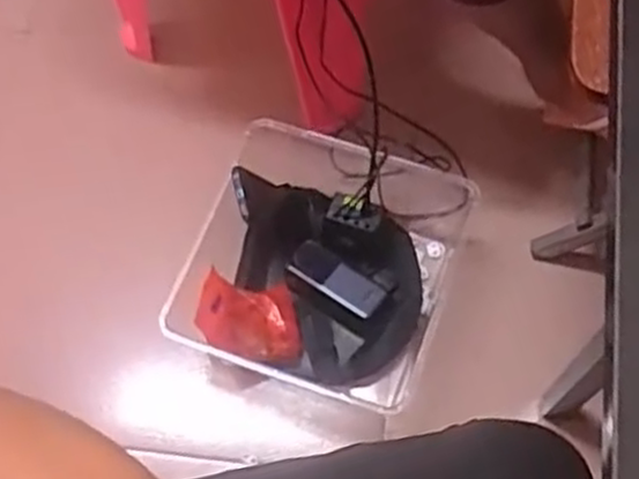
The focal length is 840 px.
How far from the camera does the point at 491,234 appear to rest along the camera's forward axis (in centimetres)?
114.0

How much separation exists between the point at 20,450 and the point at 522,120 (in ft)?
3.265

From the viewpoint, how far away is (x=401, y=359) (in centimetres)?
104.6

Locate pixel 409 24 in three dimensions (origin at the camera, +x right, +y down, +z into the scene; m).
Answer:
(0.104, -0.245, 0.966)

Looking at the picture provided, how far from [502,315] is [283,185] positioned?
35.1 centimetres

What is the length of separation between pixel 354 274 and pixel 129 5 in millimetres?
560

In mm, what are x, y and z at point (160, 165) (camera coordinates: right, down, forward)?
(-308, -142, 1634)

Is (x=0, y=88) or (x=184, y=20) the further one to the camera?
(x=0, y=88)

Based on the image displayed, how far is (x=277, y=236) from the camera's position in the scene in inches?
42.22

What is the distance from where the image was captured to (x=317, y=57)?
1094 mm

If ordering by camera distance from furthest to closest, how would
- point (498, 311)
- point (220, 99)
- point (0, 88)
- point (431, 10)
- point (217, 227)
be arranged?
point (0, 88) → point (220, 99) → point (498, 311) → point (217, 227) → point (431, 10)

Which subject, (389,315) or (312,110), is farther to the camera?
(312,110)

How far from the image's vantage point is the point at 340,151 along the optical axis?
1099 millimetres

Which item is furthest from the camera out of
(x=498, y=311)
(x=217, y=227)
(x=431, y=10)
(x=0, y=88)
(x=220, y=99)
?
(x=0, y=88)

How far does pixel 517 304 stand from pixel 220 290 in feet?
1.333

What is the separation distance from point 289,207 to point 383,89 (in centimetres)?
19.8

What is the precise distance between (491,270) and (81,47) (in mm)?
816

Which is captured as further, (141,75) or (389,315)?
(141,75)

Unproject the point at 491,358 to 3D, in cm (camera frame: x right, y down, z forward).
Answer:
(24.3, 16.8, 116.7)

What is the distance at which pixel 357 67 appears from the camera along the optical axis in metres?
1.085

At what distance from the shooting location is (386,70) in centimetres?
106.4

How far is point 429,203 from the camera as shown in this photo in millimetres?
1128

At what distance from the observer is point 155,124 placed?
150.6 centimetres
